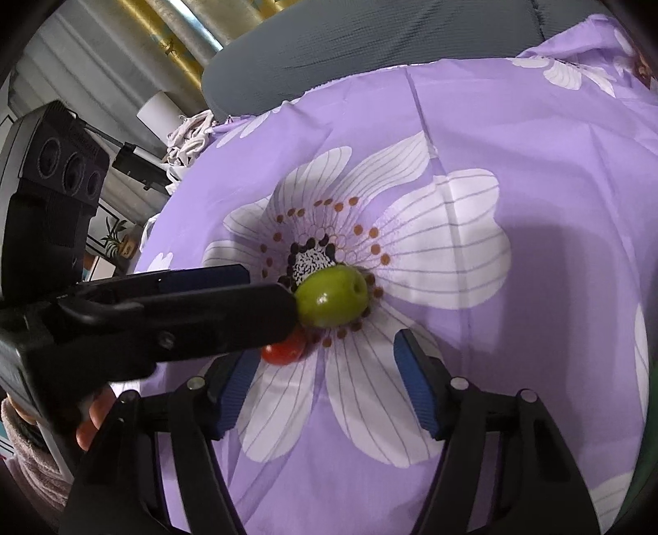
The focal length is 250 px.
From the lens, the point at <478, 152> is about 137 mm away.
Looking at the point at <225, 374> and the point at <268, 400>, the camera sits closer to the point at <225, 374>.
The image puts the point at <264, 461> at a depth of 119 mm.
